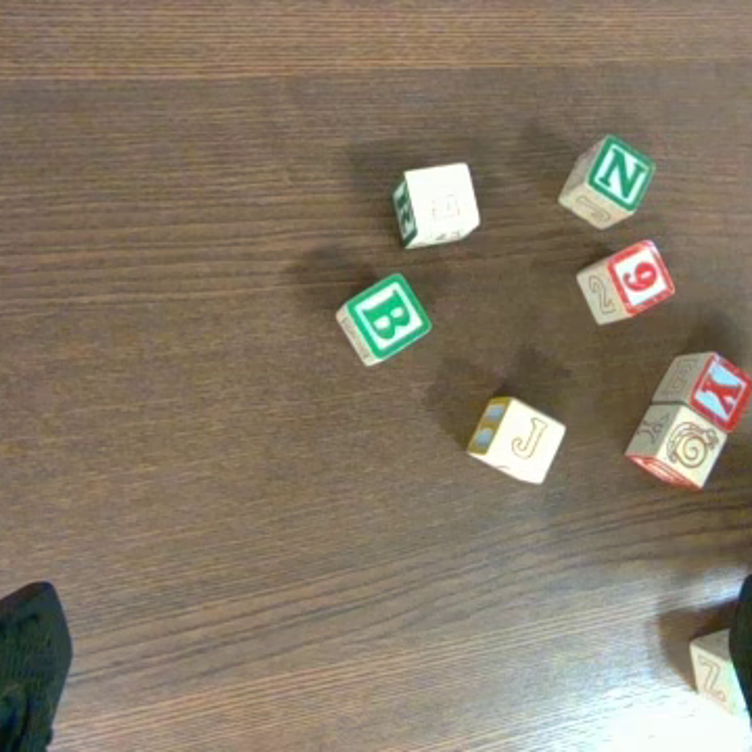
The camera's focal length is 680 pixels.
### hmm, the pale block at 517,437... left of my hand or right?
right

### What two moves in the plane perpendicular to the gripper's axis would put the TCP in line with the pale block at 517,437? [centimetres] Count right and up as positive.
[5.1, -9.1]

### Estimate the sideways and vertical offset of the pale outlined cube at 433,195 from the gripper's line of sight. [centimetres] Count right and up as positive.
[1.2, 1.0]

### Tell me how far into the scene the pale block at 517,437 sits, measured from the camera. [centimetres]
31.3

